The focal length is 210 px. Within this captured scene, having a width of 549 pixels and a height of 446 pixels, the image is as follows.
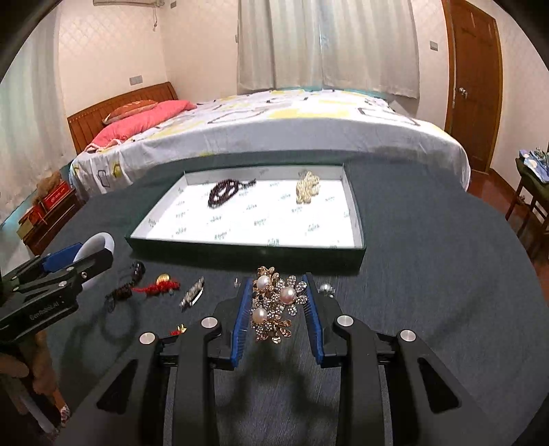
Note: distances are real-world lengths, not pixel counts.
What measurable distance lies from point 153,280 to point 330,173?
33.7cm

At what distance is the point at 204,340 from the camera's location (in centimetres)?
6.4

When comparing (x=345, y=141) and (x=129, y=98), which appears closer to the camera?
(x=345, y=141)

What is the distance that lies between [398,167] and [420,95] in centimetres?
173.8

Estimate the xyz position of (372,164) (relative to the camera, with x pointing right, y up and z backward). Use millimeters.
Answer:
(227, 156, -447)

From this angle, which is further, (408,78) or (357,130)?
(408,78)

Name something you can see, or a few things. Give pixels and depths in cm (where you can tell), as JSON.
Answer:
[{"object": "silver clip", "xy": [191, 297], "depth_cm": 20.8}, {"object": "dark bead bracelet", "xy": [223, 194]}, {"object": "small red charm", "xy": [178, 331]}, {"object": "red knot charm", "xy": [157, 285], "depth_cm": 21.7}]

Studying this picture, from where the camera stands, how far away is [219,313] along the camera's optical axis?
0.084m

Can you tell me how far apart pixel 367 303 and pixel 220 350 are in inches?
6.73

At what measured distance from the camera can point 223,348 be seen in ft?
0.210

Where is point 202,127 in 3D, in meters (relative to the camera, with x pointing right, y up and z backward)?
(-0.258, 0.355, -0.638)

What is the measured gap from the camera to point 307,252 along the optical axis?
21.4cm

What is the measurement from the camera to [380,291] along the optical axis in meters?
0.198

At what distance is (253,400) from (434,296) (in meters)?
0.210

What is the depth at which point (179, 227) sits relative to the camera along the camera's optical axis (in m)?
0.314

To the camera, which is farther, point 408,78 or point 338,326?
point 408,78

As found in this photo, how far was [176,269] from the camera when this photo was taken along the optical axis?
249 mm

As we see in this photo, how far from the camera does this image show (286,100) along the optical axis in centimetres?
101.5
